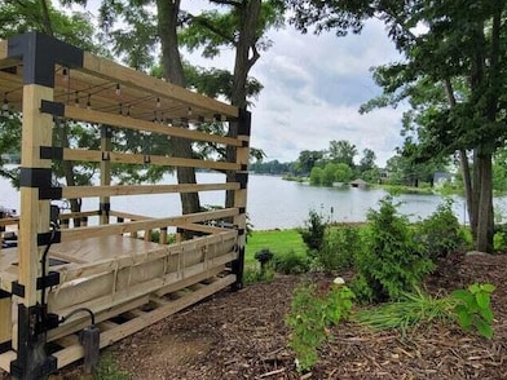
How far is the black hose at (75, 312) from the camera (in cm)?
276.0
